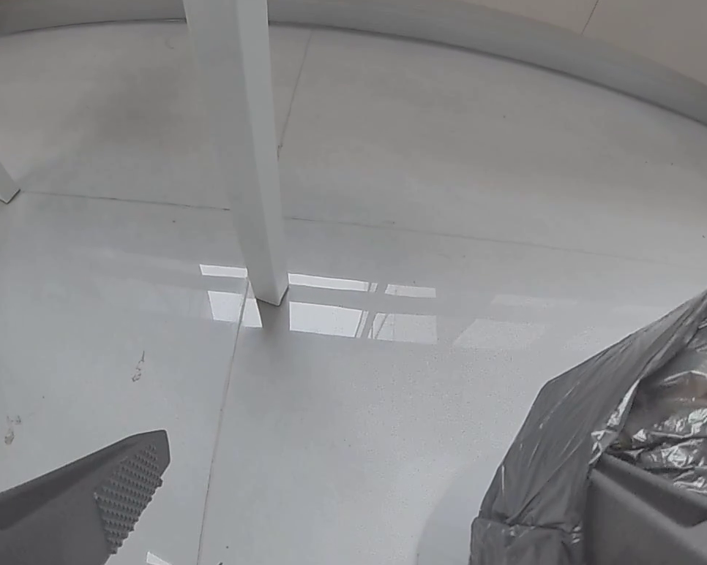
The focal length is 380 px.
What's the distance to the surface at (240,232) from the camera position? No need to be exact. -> approximately 25 centimeters
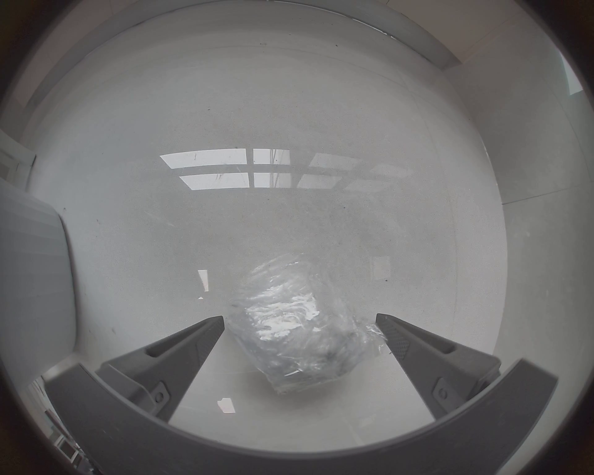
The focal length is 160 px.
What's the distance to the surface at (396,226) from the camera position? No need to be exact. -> approximately 15 centimeters
